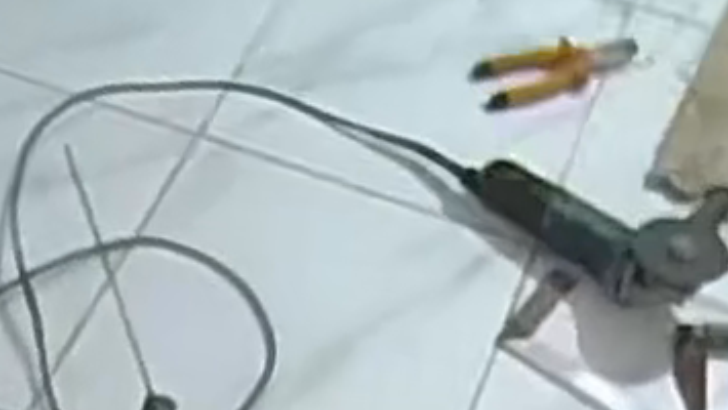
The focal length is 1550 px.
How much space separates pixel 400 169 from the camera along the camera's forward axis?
1.842 meters

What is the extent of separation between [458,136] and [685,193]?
10.90 inches

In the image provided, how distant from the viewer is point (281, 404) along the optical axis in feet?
5.322

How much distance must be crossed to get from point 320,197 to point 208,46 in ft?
1.018

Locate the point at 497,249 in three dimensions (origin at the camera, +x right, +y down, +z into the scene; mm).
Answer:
(150, 49, 1751)

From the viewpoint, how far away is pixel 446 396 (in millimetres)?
1630

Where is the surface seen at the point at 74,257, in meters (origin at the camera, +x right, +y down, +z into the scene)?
(-0.318, 0.058, 1.702)

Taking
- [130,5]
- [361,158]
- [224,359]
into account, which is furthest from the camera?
[130,5]

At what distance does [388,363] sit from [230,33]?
57.4 centimetres

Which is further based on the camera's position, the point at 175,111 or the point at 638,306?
the point at 175,111

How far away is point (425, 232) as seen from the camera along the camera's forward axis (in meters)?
1.777

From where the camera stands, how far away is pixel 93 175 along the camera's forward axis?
5.955ft

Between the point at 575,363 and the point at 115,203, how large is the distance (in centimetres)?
55.3

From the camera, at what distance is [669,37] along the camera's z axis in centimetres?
202.1

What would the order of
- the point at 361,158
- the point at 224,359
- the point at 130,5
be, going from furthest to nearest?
the point at 130,5
the point at 361,158
the point at 224,359

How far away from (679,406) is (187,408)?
1.683 ft

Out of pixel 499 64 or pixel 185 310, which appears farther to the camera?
pixel 499 64

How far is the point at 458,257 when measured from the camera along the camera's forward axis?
175.3 centimetres

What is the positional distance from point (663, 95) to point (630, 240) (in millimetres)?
322

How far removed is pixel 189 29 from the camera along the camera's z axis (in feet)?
6.636

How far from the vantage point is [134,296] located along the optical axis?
1662 millimetres

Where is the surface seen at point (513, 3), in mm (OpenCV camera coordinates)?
(200, -270, 2068)

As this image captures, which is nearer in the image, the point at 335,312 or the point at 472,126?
the point at 335,312
